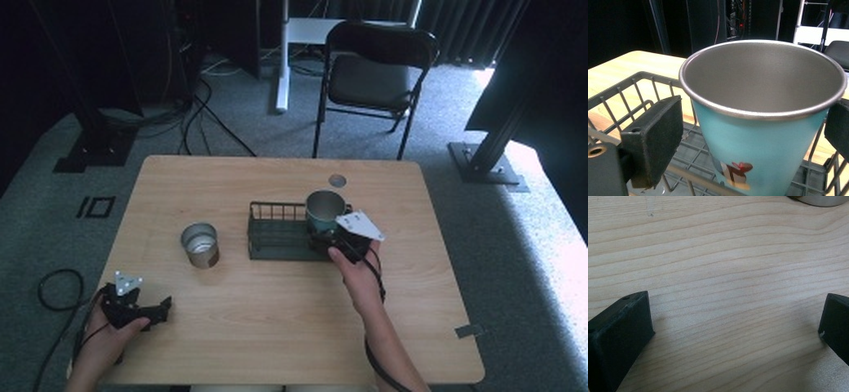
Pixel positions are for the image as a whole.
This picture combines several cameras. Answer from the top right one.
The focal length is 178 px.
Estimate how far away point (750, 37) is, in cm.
193.4
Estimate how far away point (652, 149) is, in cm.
6.5
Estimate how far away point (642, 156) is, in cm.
6.2
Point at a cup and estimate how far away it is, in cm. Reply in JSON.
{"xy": [759, 135], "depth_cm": 7.4}
